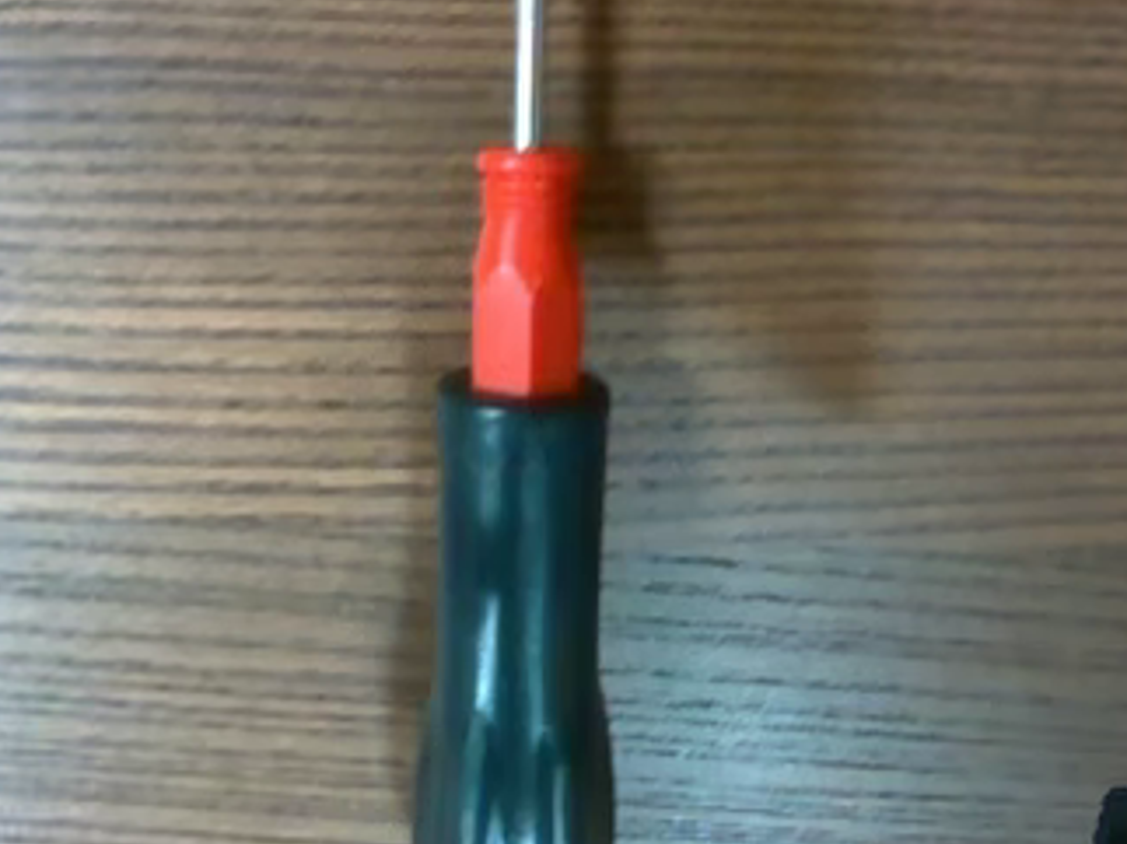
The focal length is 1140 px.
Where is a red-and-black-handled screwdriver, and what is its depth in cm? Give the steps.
Location: (516, 765)
Opposite edges: (439, 398), (606, 407)
Span in pixels = √((606 - 439)² + (407 - 398)²) = 167 px
Actual span ≈ 1.7 cm
Depth = focal length · actual span / span in pixels = 1140 · 1.7 / 167 = 11.6 cm
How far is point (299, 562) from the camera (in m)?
0.13
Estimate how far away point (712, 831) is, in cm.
14.8
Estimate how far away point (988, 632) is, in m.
0.14
